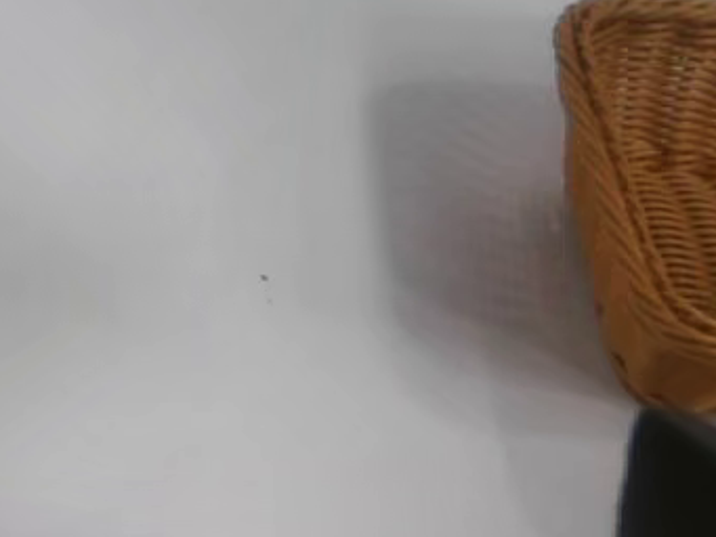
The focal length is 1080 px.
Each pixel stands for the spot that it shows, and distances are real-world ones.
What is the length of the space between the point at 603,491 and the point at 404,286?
116mm

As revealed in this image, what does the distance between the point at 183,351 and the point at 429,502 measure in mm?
113

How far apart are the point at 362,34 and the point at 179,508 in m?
0.283

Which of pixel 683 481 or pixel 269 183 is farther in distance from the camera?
pixel 269 183

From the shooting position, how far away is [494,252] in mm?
492

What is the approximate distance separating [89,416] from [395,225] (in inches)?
6.50

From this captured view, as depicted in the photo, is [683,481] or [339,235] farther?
[339,235]

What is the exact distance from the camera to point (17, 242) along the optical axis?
45.0 cm

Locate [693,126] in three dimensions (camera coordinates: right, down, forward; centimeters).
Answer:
(15.5, -6.6, 52.0)

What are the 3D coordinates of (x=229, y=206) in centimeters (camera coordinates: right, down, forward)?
(-5.7, -2.8, 48.2)

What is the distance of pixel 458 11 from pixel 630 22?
0.450 feet

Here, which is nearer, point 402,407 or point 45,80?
point 402,407

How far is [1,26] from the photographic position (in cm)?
52.7

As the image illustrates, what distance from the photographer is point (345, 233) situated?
484mm

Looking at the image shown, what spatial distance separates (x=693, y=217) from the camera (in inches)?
20.06

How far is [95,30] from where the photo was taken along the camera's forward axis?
1.763 ft

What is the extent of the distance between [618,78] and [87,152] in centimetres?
24.2

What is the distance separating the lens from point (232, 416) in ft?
1.370

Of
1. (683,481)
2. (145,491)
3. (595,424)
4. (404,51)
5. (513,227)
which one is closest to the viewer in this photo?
(683,481)

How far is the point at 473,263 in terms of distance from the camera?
48.7 centimetres

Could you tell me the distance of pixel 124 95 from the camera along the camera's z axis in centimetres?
51.3

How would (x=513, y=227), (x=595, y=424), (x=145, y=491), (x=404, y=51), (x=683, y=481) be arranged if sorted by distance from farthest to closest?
(x=404, y=51)
(x=513, y=227)
(x=595, y=424)
(x=145, y=491)
(x=683, y=481)

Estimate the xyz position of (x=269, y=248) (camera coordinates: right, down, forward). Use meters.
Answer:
(-0.039, -0.009, 0.472)
